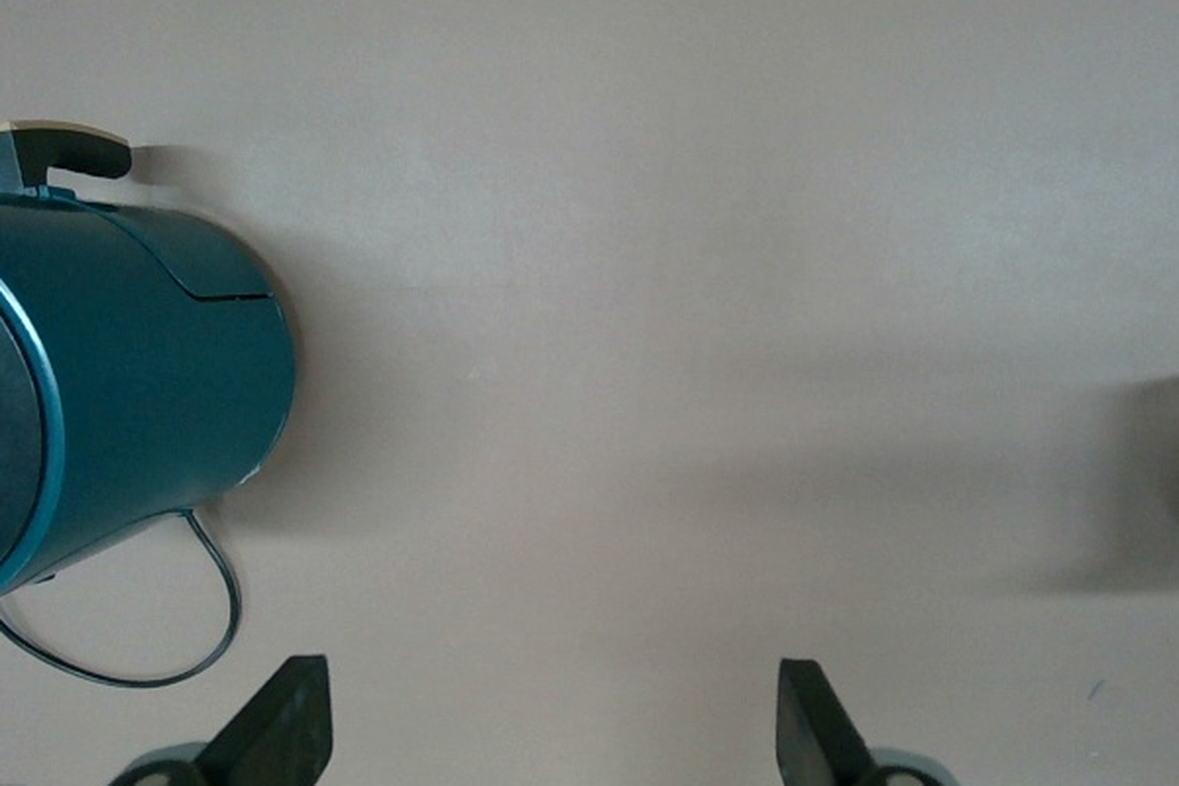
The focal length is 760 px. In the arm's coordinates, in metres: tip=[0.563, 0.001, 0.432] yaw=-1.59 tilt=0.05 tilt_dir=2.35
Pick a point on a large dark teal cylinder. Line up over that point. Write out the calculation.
Large dark teal cylinder: pixel (130, 352)
Going straight down, the gripper lands at: (608, 430)
Offset right in the image ≈ -0.250 m
Offset up in the image ≈ 0.073 m
Image right, in the arm's axes = (cos(yaw), sin(yaw)) = (cos(-1.59), sin(-1.59)) = (-0.019, -1.000)
Image up, in the arm's axes = (-sin(yaw), cos(yaw)) = (1.000, -0.019)
Move = offset right × image right + offset up × image up = -0.250 × (-0.019, -1.000) + 0.073 × (1.000, -0.019) = (0.078, 0.249) m
Goal = tip + move = (0.563, 0.001) + (0.078, 0.249) = (0.641, 0.250) m
Distance to move = √(0.078² + 0.249²) = 0.261 m
Lined up before moving (within 0.02 m)? 0.261 ≥ 0.02, so no
